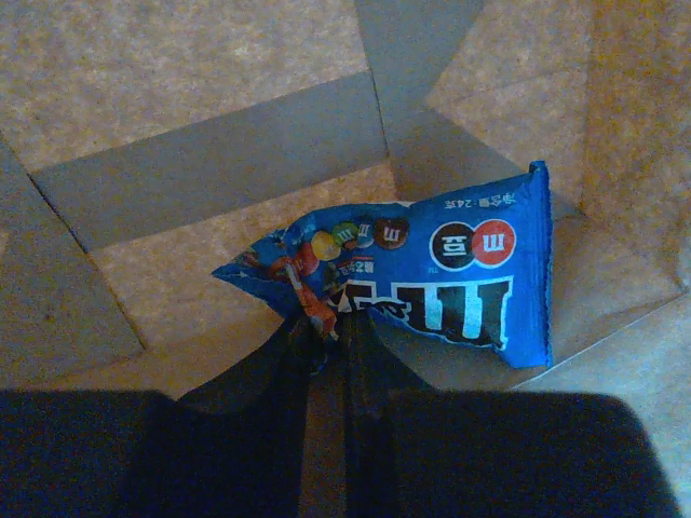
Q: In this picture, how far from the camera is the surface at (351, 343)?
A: 0.110 metres
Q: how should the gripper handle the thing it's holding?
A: grip it gently so the wrapper doesn't tear and what's inside doesn't get crushed.
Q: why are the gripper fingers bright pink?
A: they're not pink, they're black
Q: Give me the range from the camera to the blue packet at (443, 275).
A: 0.119 metres
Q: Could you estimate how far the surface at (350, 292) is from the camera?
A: 0.130 metres
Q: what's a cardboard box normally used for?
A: it's normally used for storing, packing or shipping things.
